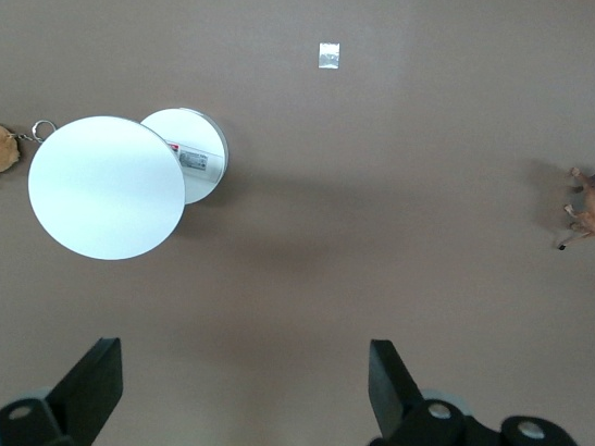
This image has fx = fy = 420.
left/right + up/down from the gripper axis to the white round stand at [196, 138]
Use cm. left by 8.2 cm, up by 9.3 cm
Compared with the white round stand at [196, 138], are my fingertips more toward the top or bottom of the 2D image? bottom
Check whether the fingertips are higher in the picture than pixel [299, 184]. no
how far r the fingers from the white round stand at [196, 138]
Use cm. 37.1 cm
